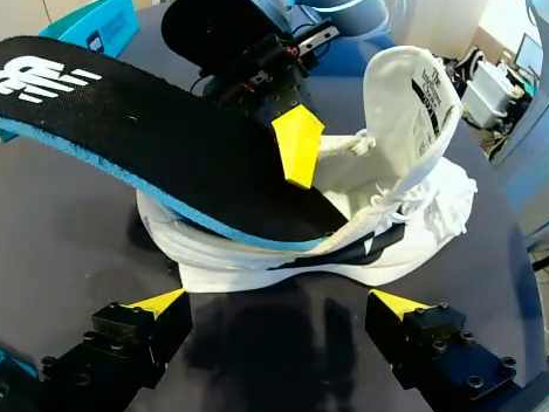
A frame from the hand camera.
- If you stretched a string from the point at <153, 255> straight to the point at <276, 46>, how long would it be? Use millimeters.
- 198 mm.
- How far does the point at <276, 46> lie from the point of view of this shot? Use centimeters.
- 14.0 cm.
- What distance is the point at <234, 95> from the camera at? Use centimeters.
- 16.6 cm.
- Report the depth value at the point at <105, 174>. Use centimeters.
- 24.4 cm.
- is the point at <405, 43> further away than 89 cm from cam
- Yep.
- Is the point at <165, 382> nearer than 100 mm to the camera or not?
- Nope.
